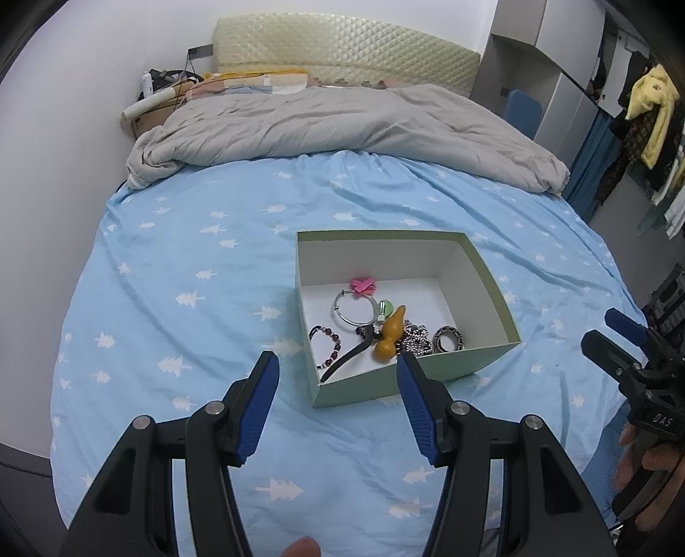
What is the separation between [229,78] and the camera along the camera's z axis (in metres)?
0.94

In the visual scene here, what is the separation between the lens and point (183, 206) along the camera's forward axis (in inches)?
18.41

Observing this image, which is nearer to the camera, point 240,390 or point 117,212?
point 240,390

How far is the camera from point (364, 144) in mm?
651

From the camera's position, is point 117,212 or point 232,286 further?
point 117,212

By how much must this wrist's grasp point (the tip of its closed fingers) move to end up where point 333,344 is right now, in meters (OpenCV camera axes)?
(-0.003, 0.038, 0.209)

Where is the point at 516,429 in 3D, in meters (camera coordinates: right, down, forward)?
(0.061, 0.048, 0.064)

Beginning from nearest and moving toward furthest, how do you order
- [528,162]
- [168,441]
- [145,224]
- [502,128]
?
[168,441] < [145,224] < [528,162] < [502,128]

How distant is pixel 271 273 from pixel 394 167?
1.505 ft

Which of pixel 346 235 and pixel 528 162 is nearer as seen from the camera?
pixel 346 235

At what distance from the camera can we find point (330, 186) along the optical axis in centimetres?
53.8

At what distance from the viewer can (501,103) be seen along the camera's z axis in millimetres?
1427

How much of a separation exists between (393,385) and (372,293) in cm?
16.0

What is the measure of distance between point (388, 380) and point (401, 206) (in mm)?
381

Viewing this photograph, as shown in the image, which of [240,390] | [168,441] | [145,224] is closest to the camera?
[168,441]

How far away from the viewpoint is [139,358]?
0.28m

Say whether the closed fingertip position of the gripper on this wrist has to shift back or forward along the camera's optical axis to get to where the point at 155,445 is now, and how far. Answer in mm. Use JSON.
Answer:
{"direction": "back", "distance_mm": 74}

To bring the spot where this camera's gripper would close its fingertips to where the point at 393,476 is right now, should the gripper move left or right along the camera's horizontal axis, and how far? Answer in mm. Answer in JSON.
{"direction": "right", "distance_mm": 66}

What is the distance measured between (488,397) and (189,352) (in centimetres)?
41.8

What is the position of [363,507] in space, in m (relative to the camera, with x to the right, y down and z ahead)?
(0.030, 0.245, 0.217)

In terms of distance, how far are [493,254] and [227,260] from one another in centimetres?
52.0

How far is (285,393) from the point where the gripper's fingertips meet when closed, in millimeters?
195

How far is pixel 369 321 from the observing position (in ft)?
1.16

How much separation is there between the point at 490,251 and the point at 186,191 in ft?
2.25

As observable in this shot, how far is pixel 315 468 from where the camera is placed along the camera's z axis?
24.4 centimetres

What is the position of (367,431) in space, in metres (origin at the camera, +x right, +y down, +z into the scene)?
(0.036, 0.168, 0.277)

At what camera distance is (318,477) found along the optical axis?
0.781 ft
